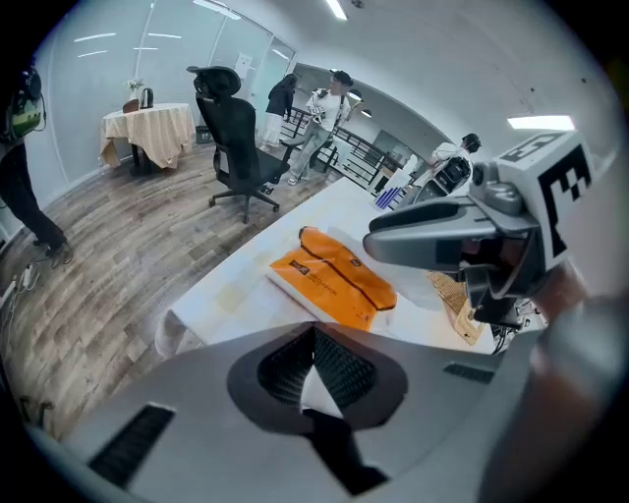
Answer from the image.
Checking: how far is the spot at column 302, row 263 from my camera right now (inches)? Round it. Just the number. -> 7
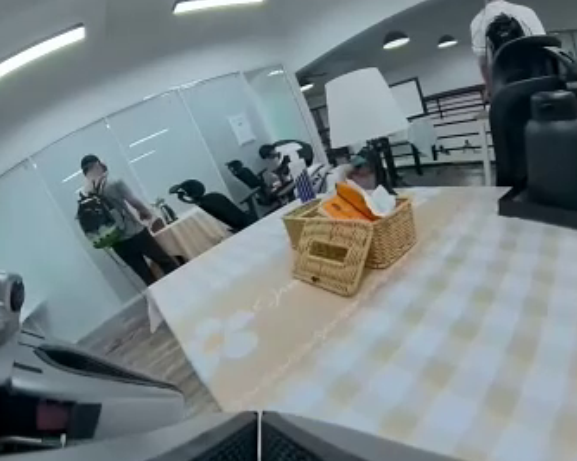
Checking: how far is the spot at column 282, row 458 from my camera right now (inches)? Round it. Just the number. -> 3
